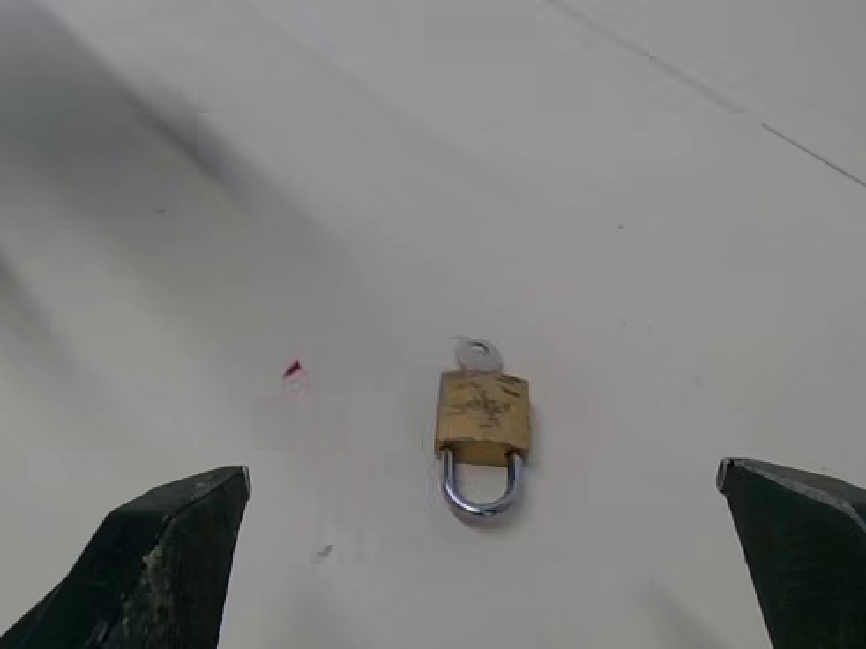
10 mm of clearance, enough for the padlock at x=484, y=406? No
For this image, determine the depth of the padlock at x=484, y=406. 6.9 in.
